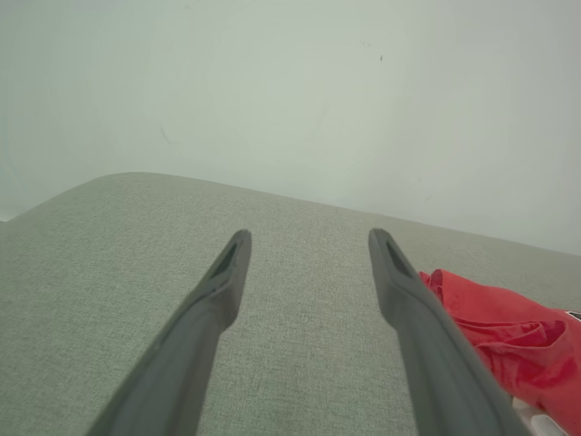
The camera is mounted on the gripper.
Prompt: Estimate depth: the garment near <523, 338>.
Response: 8.5 in

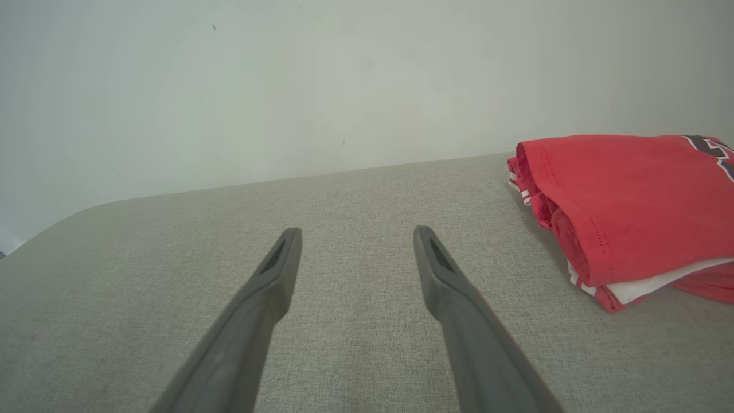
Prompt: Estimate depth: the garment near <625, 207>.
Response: 7.5 in

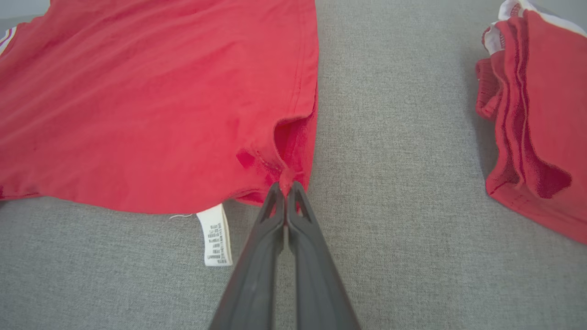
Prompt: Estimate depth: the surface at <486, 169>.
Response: 6.2 in

